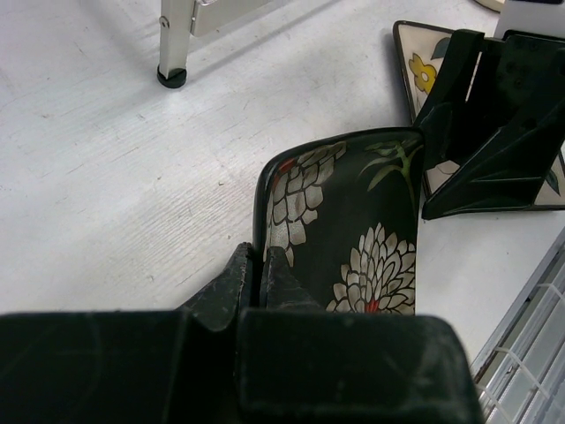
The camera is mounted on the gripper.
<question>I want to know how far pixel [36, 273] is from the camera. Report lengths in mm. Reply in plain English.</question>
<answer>Measured from the camera, pixel [36, 273] is 224 millimetres away.</answer>
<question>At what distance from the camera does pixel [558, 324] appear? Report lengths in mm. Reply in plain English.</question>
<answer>Pixel [558, 324] sits 365 millimetres from the camera.</answer>
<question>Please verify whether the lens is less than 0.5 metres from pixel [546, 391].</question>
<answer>Yep</answer>
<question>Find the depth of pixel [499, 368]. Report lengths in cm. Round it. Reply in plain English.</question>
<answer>Pixel [499, 368] appears at a camera distance of 32 centimetres.</answer>
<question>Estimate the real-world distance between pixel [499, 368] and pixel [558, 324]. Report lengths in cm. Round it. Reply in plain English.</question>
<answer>A string stretched from pixel [499, 368] to pixel [558, 324] would measure 10 centimetres.</answer>
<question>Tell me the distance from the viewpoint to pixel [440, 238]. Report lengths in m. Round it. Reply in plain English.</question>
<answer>Looking through the camera, pixel [440, 238] is about 0.34 metres away.</answer>
